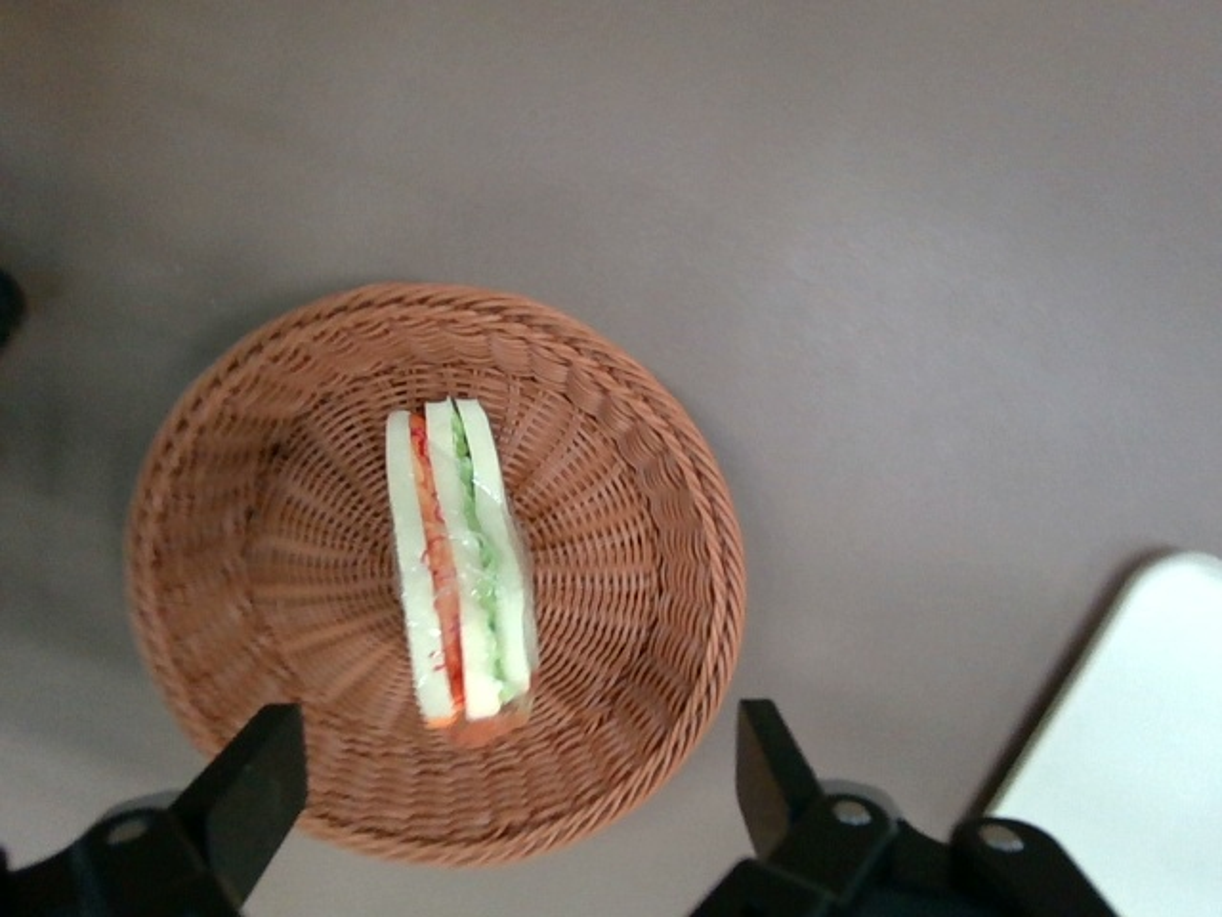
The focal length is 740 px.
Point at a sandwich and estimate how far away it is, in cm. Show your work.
Pixel: (464, 581)
Endpoints: (434, 404), (490, 739)
Span in the image = √((490 - 434)² + (739 - 404)²) = 340 px
Real span ≈ 15.0 cm
Distance from the camera = focal length · real span / span in the image = 740 · 15.0 / 340 = 32.6 cm
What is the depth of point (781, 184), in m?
0.368
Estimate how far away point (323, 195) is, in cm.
36.4
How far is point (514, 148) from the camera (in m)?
0.362
